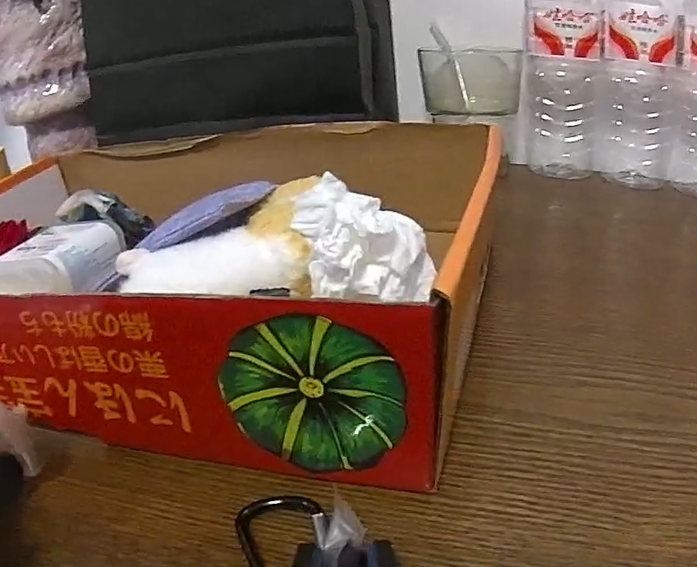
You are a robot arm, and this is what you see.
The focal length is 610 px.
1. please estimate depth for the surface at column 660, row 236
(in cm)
38.6
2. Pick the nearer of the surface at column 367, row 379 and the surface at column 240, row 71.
surface at column 367, row 379
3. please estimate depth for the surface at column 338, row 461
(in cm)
19.3
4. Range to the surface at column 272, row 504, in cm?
19.1
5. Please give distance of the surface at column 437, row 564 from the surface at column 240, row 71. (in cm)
42.1
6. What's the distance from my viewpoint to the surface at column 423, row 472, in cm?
18.5
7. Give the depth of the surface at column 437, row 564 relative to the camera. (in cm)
16.7
